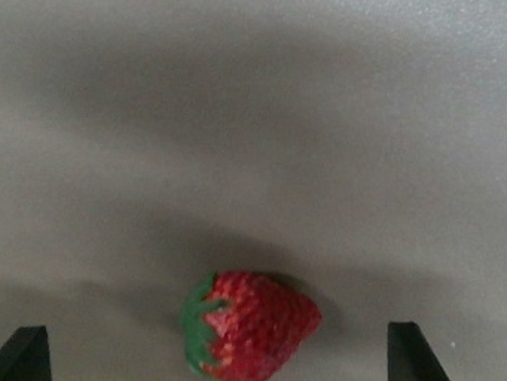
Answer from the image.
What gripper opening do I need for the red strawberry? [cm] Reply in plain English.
A grasp on the red strawberry requires a jaw opening of about 3.4 centimetres.
